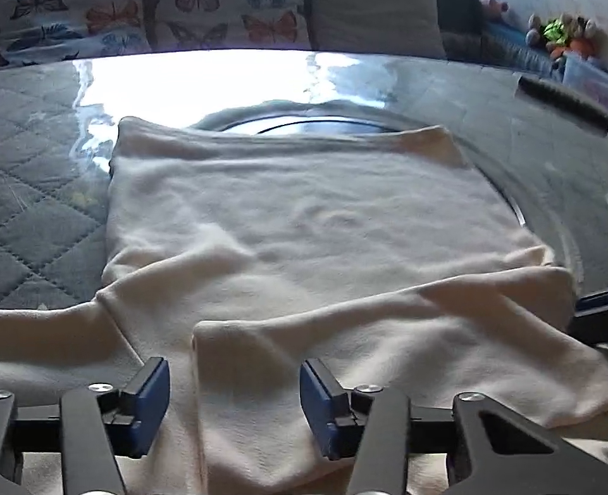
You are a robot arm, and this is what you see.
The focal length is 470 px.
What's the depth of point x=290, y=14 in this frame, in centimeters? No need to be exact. 172
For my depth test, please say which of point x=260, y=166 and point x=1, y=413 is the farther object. point x=260, y=166
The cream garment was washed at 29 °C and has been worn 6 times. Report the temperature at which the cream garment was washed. The cream garment was washed at 29 °C.
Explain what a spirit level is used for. A spirit level is used to check whether a surface is perfectly horizontal or vertical.
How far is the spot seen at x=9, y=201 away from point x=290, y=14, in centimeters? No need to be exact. 170
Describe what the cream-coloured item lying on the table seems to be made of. It seems to be made of soft fabric, like fleece or cotton.
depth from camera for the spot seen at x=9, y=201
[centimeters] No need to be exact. 27
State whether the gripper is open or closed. Open.
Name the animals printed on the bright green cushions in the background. The cushions are pale, with butterflies.
